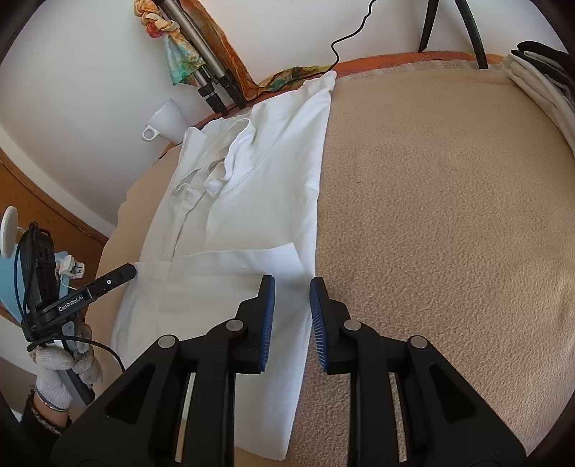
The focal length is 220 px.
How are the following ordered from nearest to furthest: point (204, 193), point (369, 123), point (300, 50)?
point (369, 123) < point (204, 193) < point (300, 50)

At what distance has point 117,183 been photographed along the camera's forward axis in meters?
0.763

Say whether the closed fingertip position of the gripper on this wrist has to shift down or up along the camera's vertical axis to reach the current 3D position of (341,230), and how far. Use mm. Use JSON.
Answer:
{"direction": "up", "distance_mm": 33}

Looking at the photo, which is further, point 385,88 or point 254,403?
point 385,88

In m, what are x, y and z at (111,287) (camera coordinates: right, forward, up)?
(-0.204, 0.187, -0.071)

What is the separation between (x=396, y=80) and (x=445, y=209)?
0.190 metres

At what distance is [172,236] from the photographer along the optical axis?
0.221 meters

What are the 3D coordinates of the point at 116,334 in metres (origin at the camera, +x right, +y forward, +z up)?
(-0.224, 0.195, -0.142)

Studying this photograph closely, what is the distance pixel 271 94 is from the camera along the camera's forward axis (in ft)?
1.068

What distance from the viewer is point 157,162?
44.2 centimetres

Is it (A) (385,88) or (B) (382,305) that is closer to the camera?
(B) (382,305)

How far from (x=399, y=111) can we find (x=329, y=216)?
12.9 centimetres

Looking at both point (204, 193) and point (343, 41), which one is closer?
point (204, 193)

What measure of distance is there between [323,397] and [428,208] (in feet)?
0.418

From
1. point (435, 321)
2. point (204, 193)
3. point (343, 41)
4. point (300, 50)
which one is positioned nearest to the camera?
point (435, 321)

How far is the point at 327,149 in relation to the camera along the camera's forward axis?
0.615 ft

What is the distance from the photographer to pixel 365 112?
0.625ft

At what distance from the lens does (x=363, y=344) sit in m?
0.066

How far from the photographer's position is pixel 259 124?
22.7 cm

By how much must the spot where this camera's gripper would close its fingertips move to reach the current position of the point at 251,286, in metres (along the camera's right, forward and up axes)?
(-0.026, 0.011, -0.003)

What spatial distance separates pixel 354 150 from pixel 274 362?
167mm

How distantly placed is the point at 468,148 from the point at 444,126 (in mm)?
32

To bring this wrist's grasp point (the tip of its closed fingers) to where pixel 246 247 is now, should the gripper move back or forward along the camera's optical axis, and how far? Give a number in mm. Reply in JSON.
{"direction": "forward", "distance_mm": 32}

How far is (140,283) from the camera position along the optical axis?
0.211m

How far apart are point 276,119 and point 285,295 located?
0.185 metres

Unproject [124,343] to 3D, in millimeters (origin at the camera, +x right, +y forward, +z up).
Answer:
(-193, 179, -139)

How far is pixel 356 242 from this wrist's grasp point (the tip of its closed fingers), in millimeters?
48
